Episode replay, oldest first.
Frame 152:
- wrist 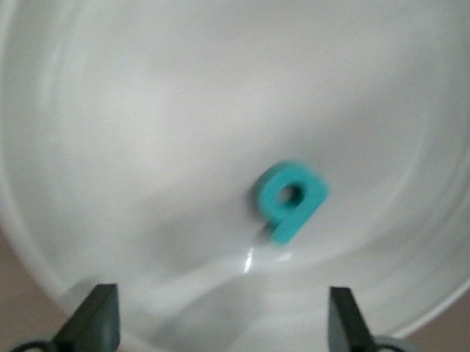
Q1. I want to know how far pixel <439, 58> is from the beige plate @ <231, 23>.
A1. around 8.0 centimeters

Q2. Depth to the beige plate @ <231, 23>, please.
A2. around 15.3 centimeters

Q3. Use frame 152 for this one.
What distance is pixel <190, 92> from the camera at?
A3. around 16.0 centimeters

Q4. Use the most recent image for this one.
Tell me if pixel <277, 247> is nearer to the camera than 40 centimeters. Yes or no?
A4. yes

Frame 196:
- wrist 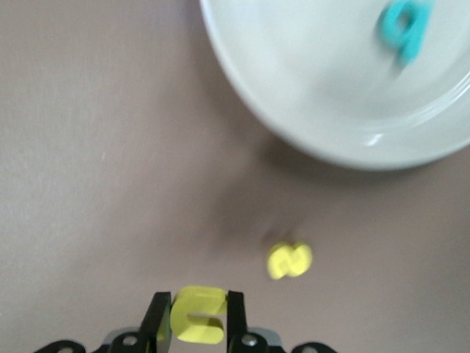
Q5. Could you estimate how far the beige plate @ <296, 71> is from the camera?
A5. around 19.5 centimeters

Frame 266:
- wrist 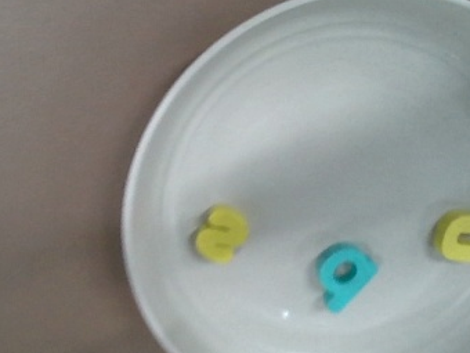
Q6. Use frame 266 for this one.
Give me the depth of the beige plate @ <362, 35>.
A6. around 21.9 centimeters

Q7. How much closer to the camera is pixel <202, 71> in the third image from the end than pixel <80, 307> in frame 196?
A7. 5.4 centimeters

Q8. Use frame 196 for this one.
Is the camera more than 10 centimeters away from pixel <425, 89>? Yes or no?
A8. yes

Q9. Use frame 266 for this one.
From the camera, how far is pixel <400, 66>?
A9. around 22.8 centimeters

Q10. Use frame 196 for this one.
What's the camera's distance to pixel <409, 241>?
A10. around 23.2 centimeters

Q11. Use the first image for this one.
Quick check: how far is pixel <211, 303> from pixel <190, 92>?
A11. around 8.8 centimeters

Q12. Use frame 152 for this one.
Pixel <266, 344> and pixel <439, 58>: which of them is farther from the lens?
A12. pixel <266, 344>

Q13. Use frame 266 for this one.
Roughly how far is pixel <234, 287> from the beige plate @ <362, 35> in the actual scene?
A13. around 12.5 centimeters

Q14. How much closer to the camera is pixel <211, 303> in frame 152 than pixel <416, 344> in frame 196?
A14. 5.7 centimeters

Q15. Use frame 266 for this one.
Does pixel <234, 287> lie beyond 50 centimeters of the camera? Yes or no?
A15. no

